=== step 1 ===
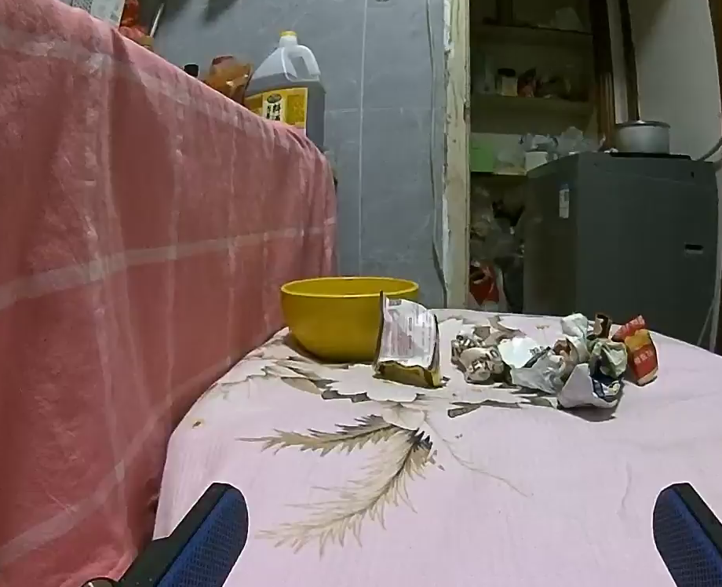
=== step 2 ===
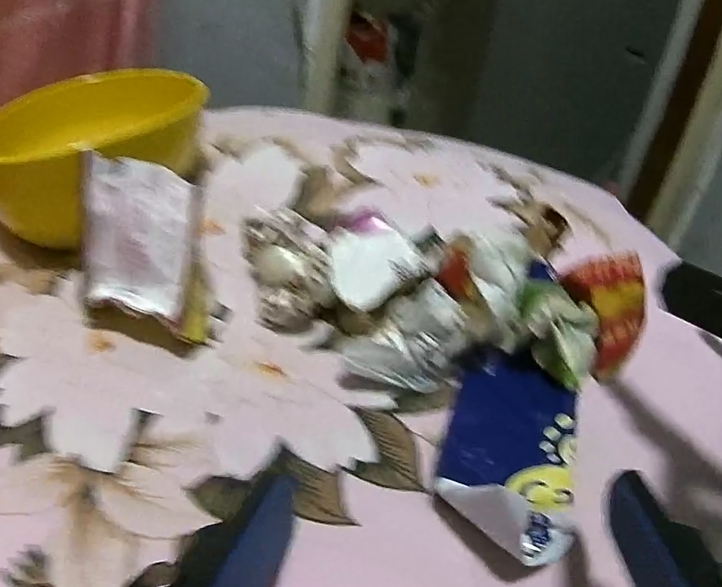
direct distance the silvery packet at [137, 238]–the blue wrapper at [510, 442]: 159 mm
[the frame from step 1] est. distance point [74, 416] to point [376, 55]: 869 mm
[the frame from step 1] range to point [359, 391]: 346 mm
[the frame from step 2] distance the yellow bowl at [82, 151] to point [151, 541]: 159 mm
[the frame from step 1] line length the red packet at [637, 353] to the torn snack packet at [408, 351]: 185 mm
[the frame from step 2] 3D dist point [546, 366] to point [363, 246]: 94 mm
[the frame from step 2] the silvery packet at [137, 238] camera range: 179 mm
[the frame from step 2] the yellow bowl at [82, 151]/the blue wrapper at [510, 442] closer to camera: the blue wrapper
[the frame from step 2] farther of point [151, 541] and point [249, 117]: point [249, 117]
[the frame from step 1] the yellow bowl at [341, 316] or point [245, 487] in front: point [245, 487]
